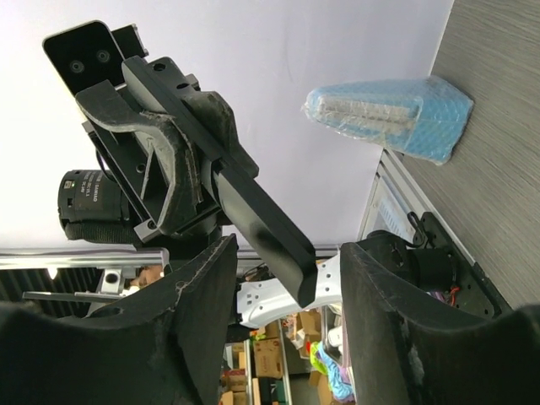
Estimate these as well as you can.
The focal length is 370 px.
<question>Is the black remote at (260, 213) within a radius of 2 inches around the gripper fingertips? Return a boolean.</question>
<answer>true</answer>
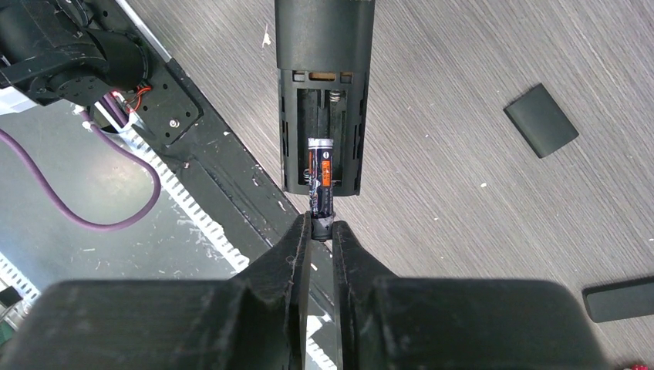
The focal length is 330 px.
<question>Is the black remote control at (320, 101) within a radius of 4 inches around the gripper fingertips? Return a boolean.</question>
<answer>true</answer>
